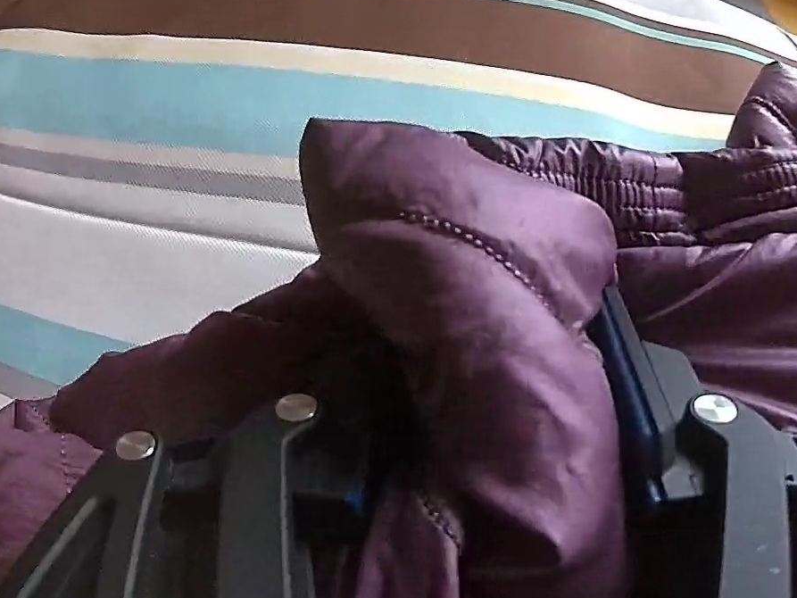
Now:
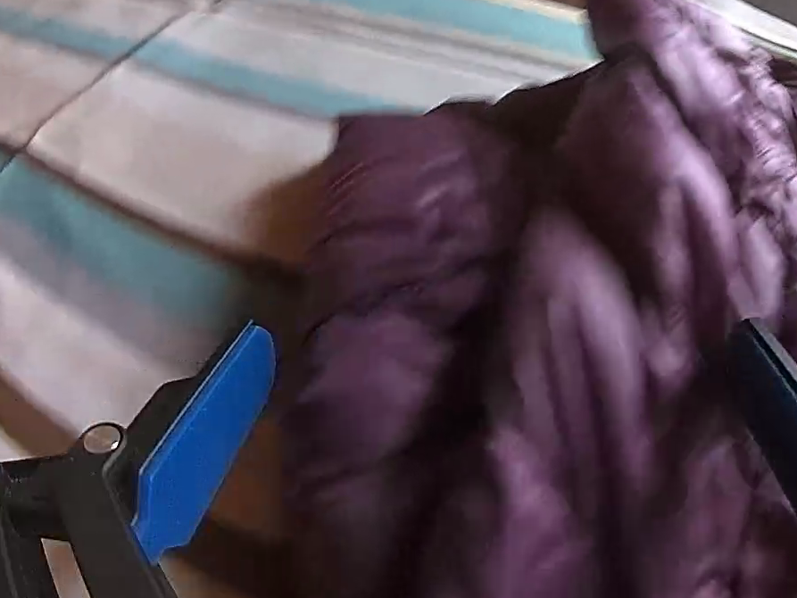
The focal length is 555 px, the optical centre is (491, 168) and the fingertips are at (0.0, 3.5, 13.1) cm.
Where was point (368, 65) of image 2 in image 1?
[39, 248]
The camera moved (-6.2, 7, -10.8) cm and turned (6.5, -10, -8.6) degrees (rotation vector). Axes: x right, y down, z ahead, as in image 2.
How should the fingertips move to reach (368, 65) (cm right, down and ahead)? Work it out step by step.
Same point in image 1: (39, 248)
Lens distortion: too large to triangulate
Depth by eye ≈ 25.6 cm
Right of the camera ≈ -5.8 cm
Down from the camera ≈ -4.9 cm
From the fingertips = (right, down, depth) − fingertips = (-5.8, -4.9, 25.6) − (0.0, 3.5, 13.1) = (-5.8, -8.4, 12.5) cm
Would the fingertips close on that exact spot? no
